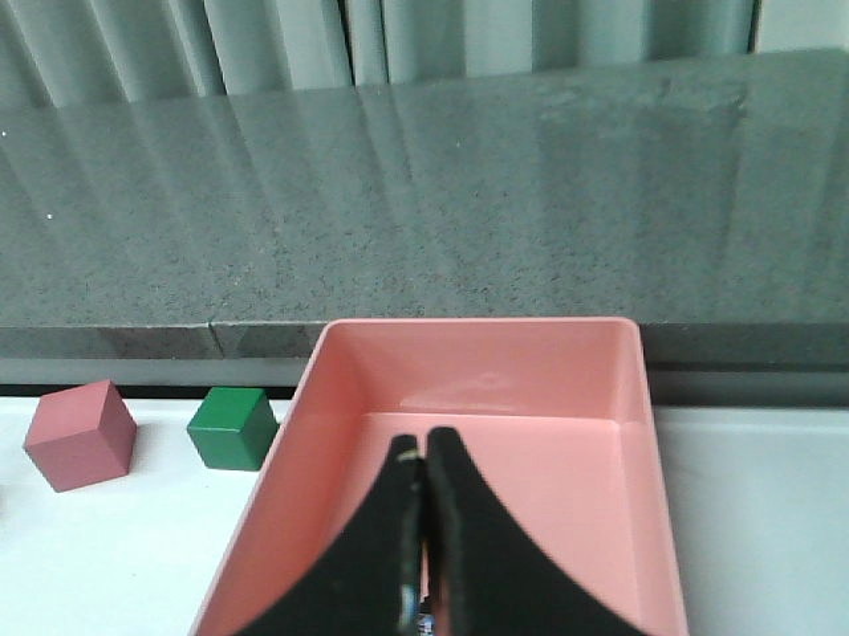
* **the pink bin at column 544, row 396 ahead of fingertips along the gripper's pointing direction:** 36 cm
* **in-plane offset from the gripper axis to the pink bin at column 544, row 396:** right 10 cm / down 18 cm
